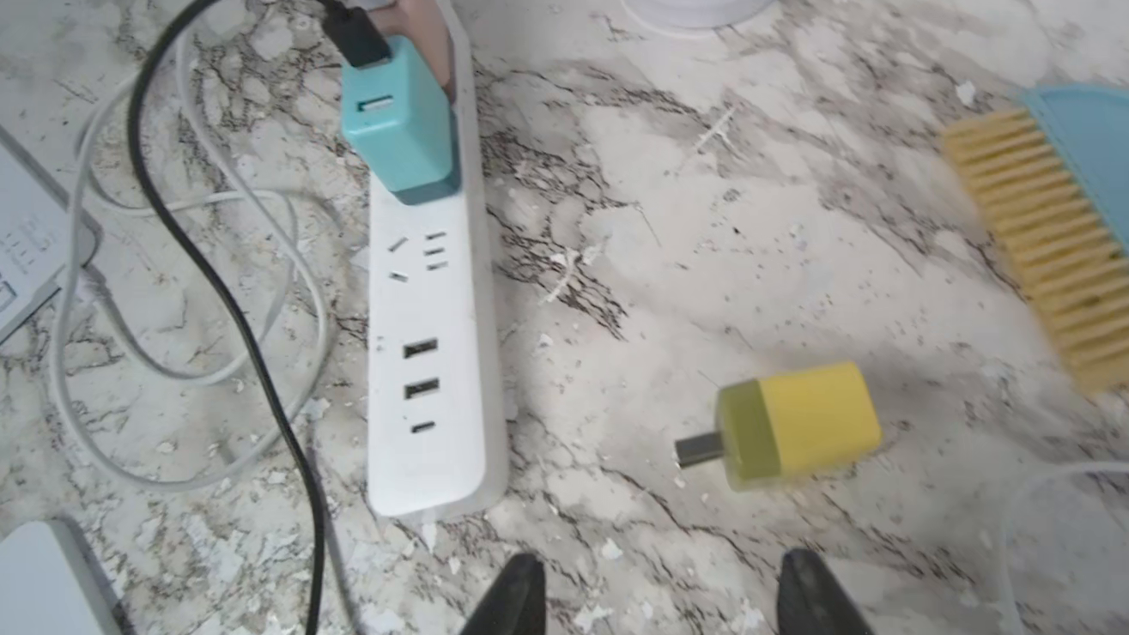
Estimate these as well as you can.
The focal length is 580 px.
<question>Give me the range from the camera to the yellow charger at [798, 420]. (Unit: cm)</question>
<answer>17.0 cm.</answer>
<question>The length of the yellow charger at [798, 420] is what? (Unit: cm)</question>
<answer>6.3 cm.</answer>
